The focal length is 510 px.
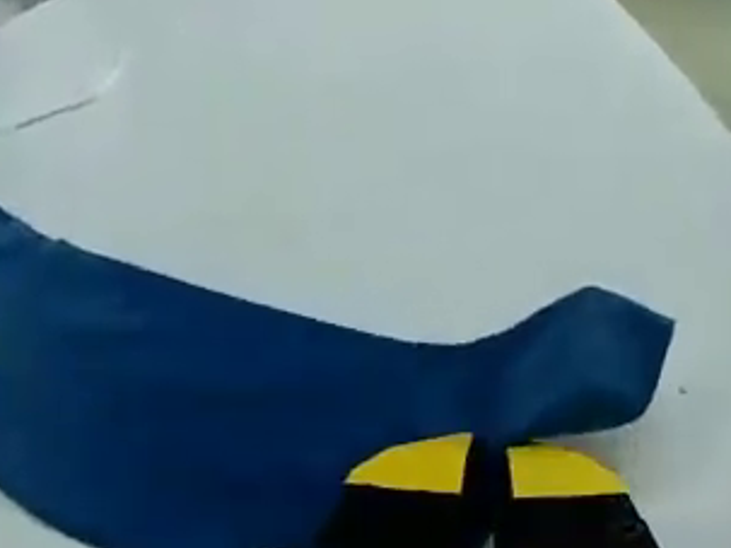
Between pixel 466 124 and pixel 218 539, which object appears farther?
pixel 466 124

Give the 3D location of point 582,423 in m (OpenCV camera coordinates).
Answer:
(0.048, 0.036, 0.107)

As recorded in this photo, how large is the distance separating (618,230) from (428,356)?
88mm

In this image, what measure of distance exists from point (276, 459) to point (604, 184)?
163 millimetres

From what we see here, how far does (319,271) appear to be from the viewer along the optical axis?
7.94 inches

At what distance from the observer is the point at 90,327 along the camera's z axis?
20.6 centimetres

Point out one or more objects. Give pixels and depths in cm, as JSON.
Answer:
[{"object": "blue sleeve", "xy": [261, 380], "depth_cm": 17.4}]

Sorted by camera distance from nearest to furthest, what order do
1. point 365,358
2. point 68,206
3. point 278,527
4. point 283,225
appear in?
point 278,527
point 365,358
point 283,225
point 68,206

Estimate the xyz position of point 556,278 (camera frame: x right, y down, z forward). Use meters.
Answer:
(0.067, 0.003, 0.173)

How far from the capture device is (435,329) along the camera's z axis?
0.174 metres

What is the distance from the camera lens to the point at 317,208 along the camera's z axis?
224 mm

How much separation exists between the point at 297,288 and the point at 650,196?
0.478 ft

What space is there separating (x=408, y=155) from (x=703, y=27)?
2.207 meters

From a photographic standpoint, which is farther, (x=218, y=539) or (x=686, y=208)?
(x=686, y=208)

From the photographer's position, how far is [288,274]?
205 millimetres

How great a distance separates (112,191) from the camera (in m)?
0.288

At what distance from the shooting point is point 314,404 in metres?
0.164

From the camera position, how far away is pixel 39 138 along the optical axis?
0.399 m
